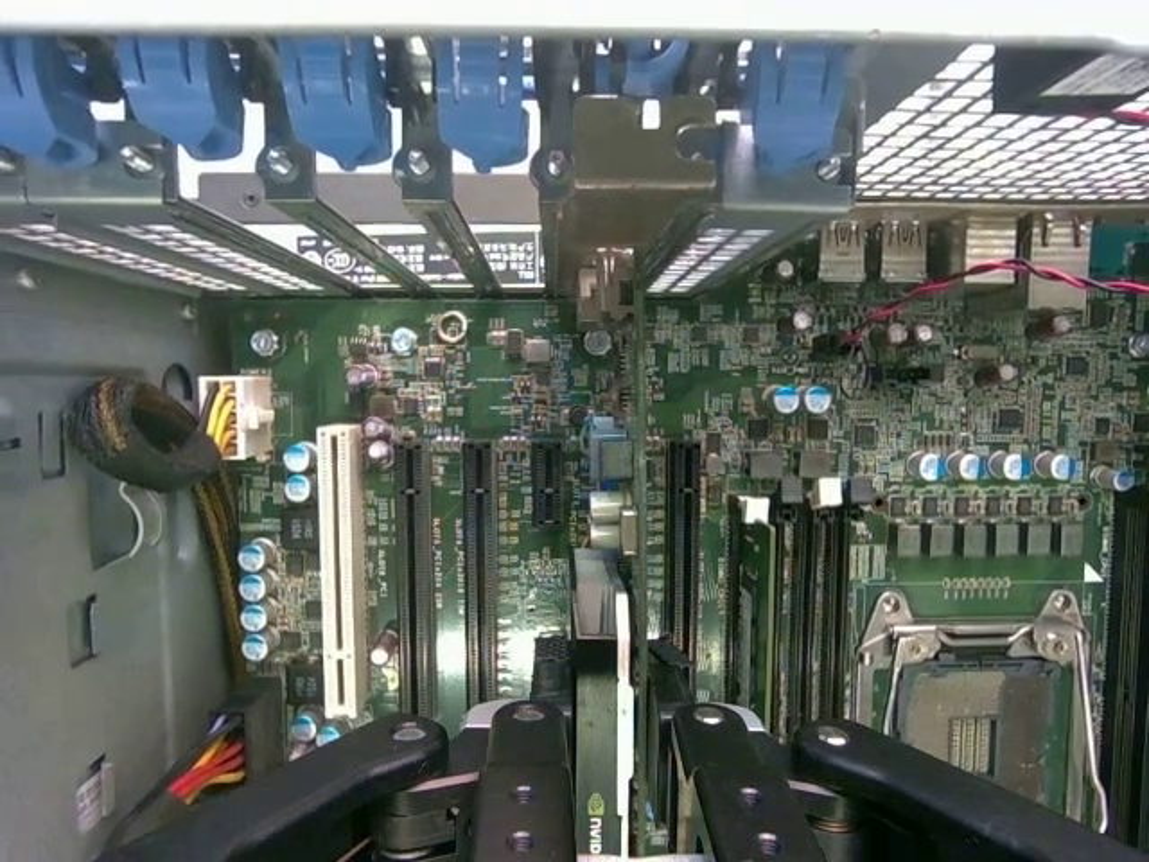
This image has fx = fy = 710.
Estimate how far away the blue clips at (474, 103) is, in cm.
9.7
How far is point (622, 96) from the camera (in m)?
0.100
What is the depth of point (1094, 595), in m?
0.224
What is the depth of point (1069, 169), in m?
0.152
